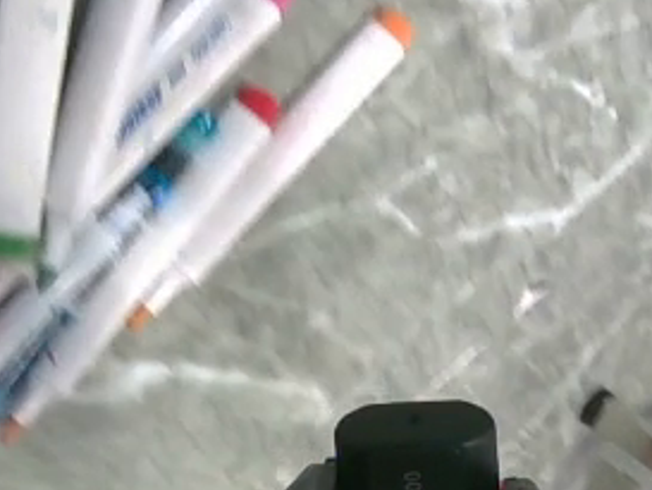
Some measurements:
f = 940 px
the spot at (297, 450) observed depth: 34.5 centimeters
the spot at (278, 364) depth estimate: 31.6 centimeters
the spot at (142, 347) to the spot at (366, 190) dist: 8.5 centimeters
